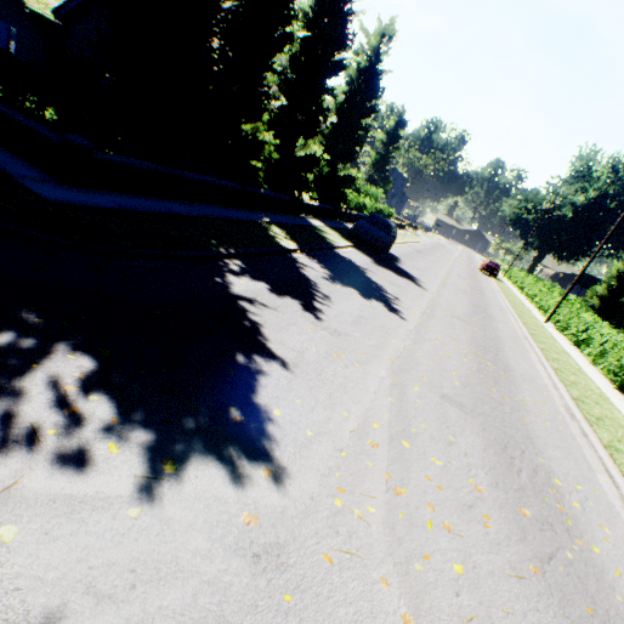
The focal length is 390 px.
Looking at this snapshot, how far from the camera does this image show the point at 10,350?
3.56 metres

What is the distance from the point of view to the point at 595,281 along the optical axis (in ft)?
206

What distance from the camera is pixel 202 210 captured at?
11696 millimetres

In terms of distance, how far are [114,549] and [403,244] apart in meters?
32.9

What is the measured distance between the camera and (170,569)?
2387 millimetres

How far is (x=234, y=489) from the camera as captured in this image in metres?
3.15

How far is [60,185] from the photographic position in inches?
324

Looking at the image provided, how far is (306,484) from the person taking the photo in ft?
11.6

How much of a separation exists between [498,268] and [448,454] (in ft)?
141

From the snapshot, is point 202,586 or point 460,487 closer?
point 202,586

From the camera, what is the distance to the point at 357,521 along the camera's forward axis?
3.38m

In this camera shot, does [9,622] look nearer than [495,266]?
Yes

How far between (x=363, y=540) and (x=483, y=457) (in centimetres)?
306

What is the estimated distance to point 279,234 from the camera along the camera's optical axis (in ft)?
43.9

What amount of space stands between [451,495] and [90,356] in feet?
13.7

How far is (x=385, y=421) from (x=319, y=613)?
2.90m

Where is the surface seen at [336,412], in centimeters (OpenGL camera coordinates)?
(32, -130, -490)

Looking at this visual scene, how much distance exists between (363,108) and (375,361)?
2047 cm

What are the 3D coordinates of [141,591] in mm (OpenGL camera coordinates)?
(-1014, -1667, -2211)

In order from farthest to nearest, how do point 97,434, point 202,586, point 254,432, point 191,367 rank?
point 191,367 > point 254,432 > point 97,434 > point 202,586

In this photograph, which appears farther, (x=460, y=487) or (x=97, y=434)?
(x=460, y=487)

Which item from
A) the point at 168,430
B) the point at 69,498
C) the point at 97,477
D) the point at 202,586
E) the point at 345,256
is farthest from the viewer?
the point at 345,256

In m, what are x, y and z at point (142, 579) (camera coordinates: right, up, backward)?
(-1.03, -1.64, -2.27)
